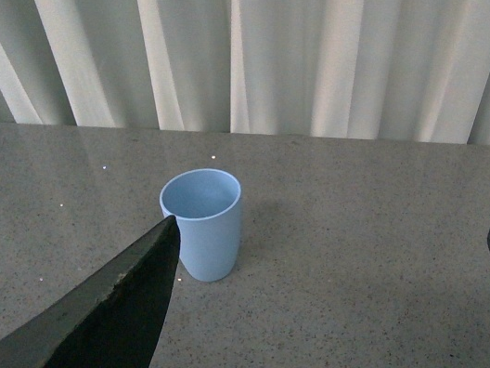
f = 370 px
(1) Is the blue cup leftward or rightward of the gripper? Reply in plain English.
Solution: From the hand's current position, the blue cup is to the left.
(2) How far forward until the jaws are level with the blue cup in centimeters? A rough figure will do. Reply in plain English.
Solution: Projected onto the approach axis, the distance from the fingertips to the blue cup comes to 18 centimeters.
